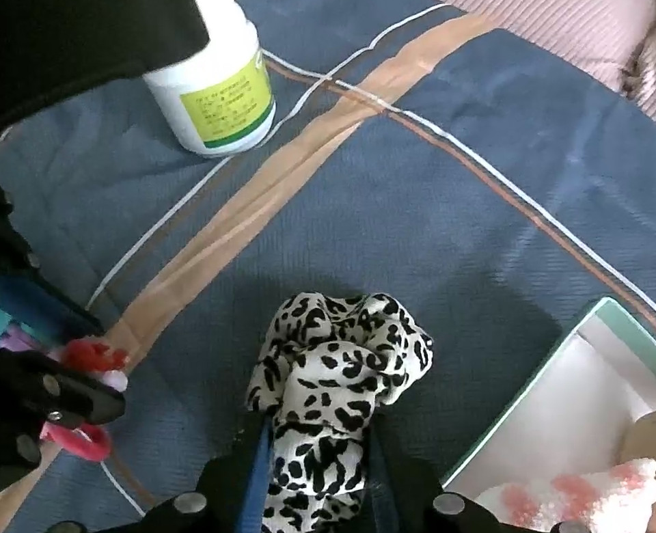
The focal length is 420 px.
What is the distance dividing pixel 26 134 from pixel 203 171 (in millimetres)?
171

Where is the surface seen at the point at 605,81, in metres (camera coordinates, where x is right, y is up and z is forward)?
(0.238, 0.167, 0.280)

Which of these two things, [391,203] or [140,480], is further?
[391,203]

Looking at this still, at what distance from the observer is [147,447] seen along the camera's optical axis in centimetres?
14.5

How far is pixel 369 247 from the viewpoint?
17.7 centimetres

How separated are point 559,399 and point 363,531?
8.9 cm

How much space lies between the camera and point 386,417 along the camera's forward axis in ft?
0.37

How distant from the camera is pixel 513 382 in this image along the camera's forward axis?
0.483ft

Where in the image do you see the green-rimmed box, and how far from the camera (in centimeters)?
(641,338), 12.2 centimeters

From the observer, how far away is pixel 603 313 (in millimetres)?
131

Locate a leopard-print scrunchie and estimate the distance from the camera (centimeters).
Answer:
[339,372], 11.8 centimeters

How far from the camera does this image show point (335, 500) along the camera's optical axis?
0.367ft

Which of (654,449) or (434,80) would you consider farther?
(434,80)

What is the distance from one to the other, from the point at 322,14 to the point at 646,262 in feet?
0.86

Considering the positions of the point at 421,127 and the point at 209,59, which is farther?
the point at 421,127

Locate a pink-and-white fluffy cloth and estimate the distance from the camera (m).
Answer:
(585, 502), 0.089 m

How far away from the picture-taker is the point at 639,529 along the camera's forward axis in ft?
0.27

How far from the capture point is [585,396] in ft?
0.45

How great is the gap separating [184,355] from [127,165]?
0.12 meters

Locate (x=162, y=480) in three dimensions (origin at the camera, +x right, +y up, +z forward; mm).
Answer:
(-64, -82, 139)
